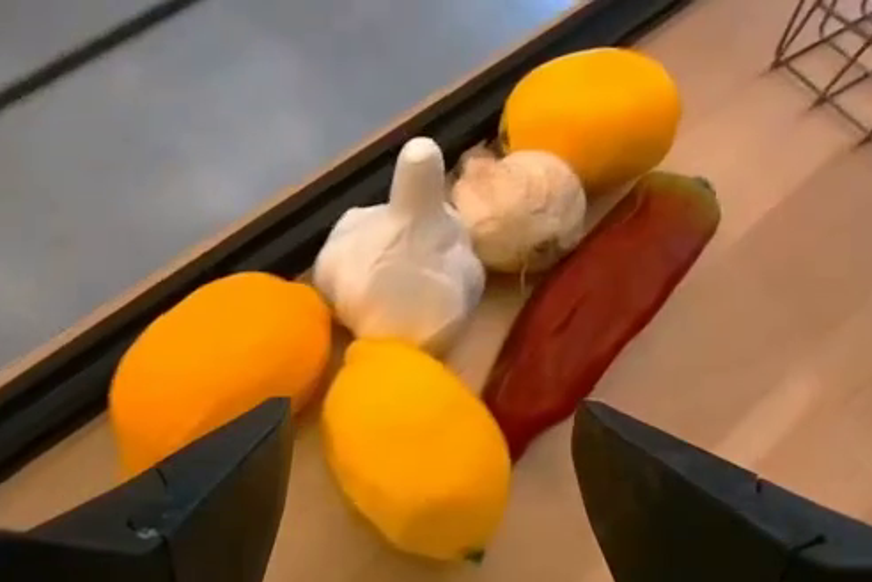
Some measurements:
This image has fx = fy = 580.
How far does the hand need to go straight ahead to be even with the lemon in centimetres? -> Around 3.6 cm
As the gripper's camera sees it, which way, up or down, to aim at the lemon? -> Down
